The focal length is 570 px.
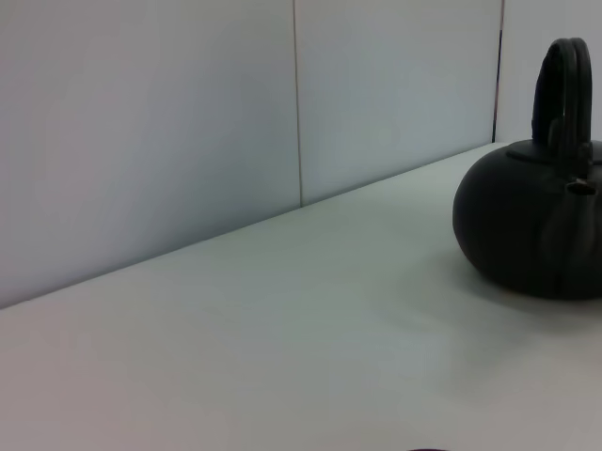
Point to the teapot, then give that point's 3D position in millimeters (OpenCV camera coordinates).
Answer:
(531, 220), at (137, -4, 333)

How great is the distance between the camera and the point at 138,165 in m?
0.46

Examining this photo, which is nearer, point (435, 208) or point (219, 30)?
point (219, 30)

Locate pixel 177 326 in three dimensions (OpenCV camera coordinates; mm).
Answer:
(-73, 62, 357)

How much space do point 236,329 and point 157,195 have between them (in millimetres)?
174

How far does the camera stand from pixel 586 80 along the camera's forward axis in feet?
1.05

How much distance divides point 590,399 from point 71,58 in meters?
0.38

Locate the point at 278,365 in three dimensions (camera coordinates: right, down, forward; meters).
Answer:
(-0.008, 0.074, 0.308)

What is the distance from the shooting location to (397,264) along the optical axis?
433mm

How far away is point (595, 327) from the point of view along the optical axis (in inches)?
12.94

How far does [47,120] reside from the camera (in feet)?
1.31

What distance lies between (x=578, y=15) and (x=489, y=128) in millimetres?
185

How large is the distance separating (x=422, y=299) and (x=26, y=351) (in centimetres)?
24.4

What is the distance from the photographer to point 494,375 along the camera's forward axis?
0.949ft

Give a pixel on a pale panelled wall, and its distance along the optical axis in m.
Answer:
[189, 122], 0.482 m

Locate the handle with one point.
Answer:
[563,88]

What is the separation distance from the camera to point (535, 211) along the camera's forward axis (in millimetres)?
332

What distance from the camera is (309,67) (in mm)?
567

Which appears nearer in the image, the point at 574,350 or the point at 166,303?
the point at 574,350

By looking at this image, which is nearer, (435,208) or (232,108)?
(232,108)
